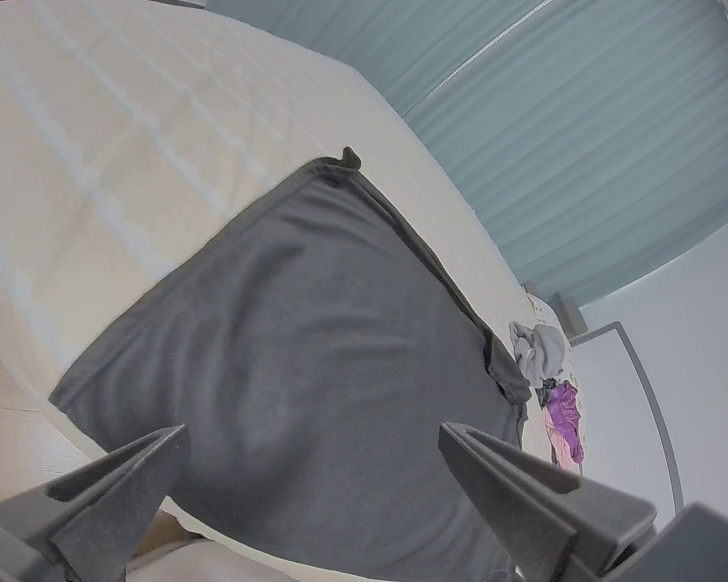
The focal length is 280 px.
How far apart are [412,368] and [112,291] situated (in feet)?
0.90

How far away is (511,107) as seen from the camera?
4.177 feet

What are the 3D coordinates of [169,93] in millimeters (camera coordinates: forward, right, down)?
(198, -186, -204)

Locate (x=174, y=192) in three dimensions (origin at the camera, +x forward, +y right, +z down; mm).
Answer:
(168, -137, -75)

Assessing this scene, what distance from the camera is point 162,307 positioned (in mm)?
131

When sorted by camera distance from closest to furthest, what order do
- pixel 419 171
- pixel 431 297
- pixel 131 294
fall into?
pixel 131 294
pixel 431 297
pixel 419 171

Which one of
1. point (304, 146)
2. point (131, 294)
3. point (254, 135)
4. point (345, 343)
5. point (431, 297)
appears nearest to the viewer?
point (131, 294)

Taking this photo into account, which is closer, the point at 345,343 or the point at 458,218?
the point at 345,343

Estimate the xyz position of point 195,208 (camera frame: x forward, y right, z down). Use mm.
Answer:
(178, -124, -63)

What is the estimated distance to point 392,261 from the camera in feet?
1.19

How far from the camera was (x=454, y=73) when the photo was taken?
4.093 ft

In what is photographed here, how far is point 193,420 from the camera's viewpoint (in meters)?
0.12

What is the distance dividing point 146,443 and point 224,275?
12.6cm

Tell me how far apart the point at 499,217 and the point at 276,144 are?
1650 mm

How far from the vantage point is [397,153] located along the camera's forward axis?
698 mm

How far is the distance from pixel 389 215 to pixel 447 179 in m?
0.94

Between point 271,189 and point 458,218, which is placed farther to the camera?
point 458,218

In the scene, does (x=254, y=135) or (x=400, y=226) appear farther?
(x=400, y=226)

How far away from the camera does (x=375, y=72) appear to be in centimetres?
133.1

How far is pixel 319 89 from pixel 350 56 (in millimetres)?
1169

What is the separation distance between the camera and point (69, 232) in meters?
0.10

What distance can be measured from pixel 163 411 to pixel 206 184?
17.5cm

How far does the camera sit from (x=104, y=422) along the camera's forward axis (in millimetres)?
87
